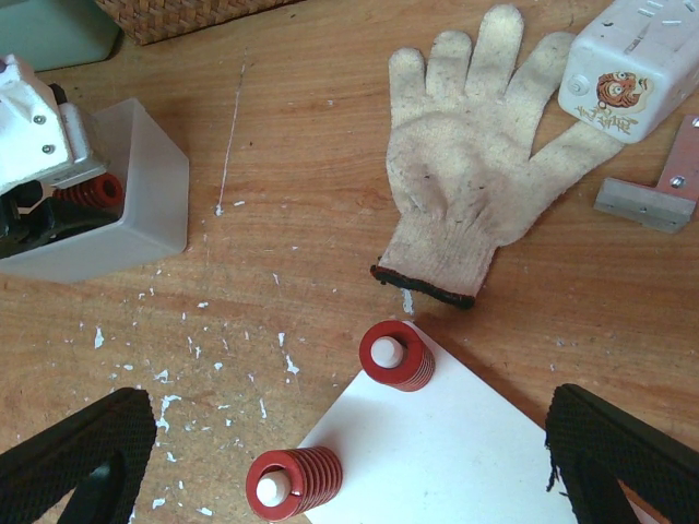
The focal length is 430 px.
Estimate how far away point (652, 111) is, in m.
0.223
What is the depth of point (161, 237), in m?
0.315
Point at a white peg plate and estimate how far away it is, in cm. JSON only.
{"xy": [459, 460], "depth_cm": 21.8}
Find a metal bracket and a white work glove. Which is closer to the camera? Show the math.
Metal bracket: at (655, 197), depth ≈ 22.5 cm
White work glove: at (481, 164), depth ≈ 27.7 cm
Compare the depths: 22.5 < 27.7
Closer to the camera: metal bracket
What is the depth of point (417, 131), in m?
0.300
